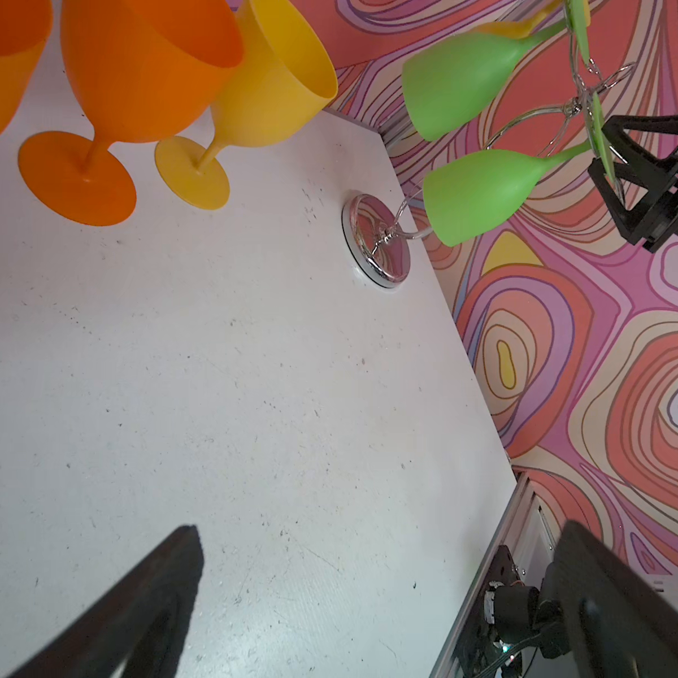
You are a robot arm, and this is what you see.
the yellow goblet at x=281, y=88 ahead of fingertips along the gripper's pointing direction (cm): 26.2
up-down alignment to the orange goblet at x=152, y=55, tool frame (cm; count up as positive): 11.9
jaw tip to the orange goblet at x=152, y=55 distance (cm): 23.7
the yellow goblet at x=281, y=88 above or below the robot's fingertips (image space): above
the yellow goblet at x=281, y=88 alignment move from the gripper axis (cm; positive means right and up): (-6.3, 11.3)
